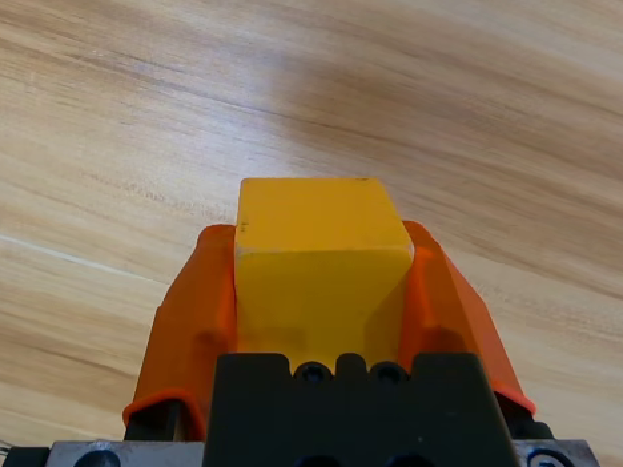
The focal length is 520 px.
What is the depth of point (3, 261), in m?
0.260
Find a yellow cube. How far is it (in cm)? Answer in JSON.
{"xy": [322, 245], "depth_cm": 11.8}
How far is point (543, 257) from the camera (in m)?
0.241
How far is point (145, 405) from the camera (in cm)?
8.9
